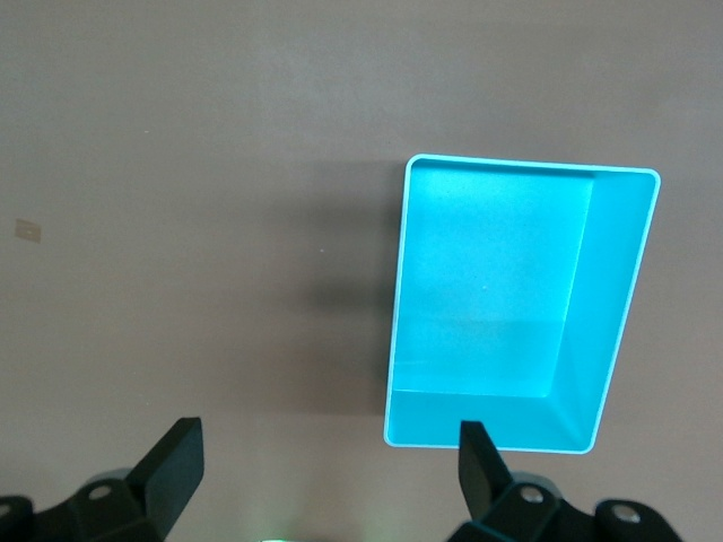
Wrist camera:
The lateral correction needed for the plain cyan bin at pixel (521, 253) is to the right.
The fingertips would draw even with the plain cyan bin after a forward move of 37.2 cm.
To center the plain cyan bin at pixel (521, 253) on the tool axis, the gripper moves 20.5 cm to the right and 4.0 cm up.
